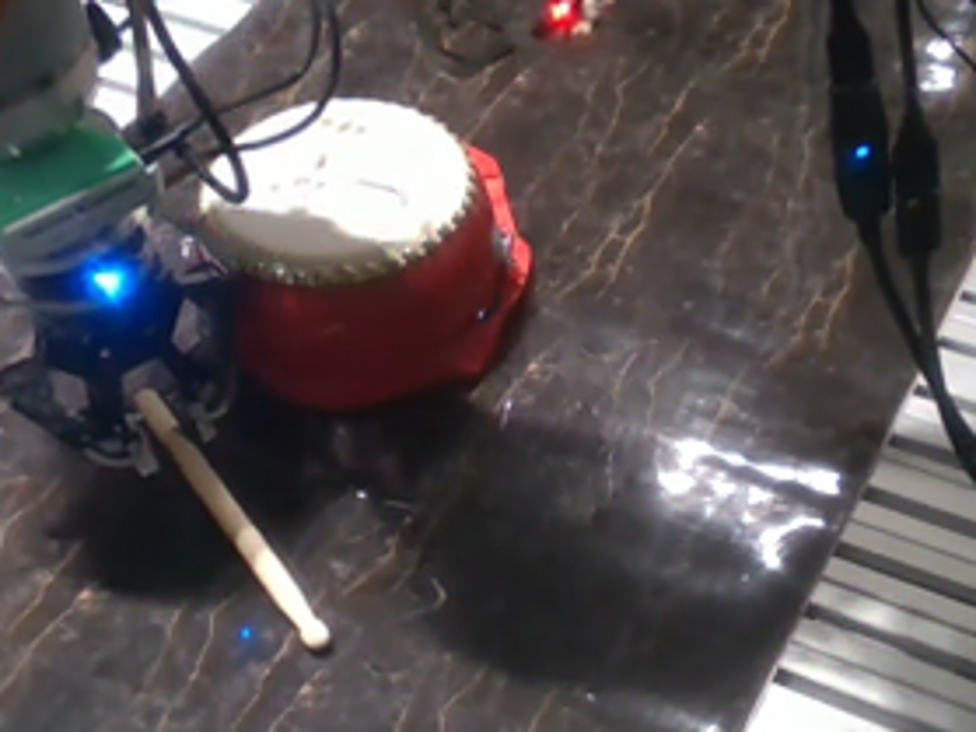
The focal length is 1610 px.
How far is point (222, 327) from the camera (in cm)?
92.0
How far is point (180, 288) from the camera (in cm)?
89.6
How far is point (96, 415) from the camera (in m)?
0.917
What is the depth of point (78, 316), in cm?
83.8
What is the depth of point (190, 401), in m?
0.938
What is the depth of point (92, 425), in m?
0.912
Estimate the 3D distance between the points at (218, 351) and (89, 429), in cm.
8.4
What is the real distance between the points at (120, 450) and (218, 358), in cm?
7.8
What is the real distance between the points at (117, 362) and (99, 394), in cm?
2.0
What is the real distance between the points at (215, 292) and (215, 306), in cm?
0.9
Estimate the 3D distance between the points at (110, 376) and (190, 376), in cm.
5.1
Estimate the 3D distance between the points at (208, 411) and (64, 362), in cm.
10.3
